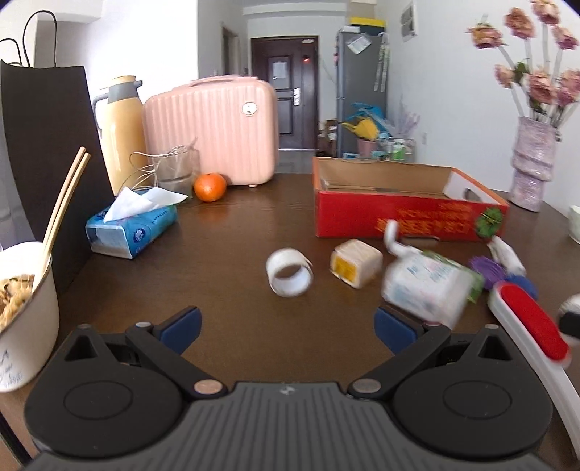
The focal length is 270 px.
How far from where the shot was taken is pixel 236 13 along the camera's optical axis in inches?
118.34

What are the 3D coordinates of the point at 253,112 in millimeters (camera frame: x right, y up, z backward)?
(-70, 263, -503)

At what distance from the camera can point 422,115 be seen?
5.675ft

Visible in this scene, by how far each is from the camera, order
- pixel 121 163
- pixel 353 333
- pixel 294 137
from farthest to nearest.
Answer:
pixel 294 137
pixel 121 163
pixel 353 333

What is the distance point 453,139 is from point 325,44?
365.4 cm

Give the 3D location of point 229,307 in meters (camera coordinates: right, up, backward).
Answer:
(-0.061, -0.068, -0.272)

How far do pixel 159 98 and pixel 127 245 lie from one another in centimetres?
35.8

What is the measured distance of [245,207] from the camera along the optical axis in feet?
1.648

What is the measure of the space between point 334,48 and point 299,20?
792mm

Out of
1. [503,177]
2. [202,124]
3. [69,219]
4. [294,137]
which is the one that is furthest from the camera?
[294,137]

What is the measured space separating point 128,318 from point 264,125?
1.432ft

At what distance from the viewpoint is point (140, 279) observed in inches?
12.20

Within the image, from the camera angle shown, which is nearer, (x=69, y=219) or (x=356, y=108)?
(x=69, y=219)

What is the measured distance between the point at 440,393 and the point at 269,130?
55.1cm

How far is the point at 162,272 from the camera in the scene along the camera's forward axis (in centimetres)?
32.4

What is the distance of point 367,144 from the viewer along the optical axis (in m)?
2.519

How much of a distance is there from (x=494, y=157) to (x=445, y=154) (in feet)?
1.782

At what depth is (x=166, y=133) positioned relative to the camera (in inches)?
20.59

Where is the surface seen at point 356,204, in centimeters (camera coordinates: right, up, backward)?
(9.3, 5.1, -36.0)

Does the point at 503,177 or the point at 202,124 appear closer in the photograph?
the point at 202,124

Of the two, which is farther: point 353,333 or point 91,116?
point 91,116

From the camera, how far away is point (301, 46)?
3.783 metres

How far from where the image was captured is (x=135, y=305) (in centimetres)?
26.8
